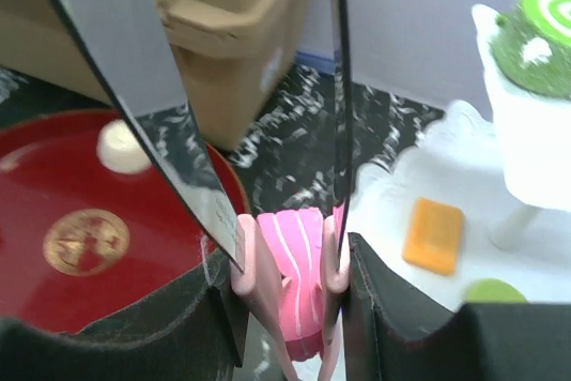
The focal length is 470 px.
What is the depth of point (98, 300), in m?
0.401
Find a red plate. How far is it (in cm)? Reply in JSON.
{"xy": [67, 207], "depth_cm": 44.9}
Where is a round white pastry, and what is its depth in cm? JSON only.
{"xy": [121, 155], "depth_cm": 46.9}
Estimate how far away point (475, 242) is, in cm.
34.0
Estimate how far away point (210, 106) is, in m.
0.465
